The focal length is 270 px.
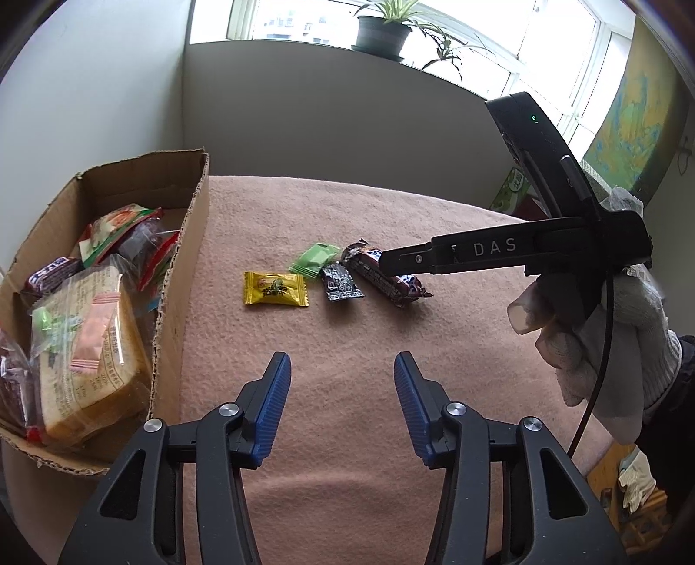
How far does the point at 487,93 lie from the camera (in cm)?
119.0

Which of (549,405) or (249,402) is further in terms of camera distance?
(549,405)

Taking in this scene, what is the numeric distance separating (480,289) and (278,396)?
0.237 metres

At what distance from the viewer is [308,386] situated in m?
0.153

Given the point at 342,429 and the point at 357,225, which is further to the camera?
the point at 357,225

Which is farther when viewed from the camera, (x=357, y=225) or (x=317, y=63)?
(x=317, y=63)

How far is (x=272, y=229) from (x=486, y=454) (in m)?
0.235

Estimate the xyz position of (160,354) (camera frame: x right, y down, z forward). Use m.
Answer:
(-0.078, 0.029, 0.089)

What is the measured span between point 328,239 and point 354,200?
8.3 centimetres

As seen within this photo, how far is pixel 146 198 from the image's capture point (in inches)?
8.26

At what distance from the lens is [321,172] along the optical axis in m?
0.735

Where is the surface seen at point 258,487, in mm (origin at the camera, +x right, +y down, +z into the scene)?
(-46, 108, 105)

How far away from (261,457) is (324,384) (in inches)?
3.66

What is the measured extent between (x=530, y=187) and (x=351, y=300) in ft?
2.967

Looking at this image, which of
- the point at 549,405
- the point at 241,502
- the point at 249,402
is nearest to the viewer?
the point at 241,502

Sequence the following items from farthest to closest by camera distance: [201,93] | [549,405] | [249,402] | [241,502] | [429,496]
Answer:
[201,93] > [549,405] > [429,496] > [249,402] > [241,502]

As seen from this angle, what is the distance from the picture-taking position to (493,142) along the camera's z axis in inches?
28.22

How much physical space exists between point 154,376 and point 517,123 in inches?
8.04

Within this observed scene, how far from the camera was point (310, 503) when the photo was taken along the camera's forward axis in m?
0.105

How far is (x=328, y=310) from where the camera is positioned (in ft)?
0.648

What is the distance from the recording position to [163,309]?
0.324 feet

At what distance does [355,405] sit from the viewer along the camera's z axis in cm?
15.2

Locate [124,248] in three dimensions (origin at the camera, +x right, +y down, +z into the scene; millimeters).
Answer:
(-160, -26, 142)
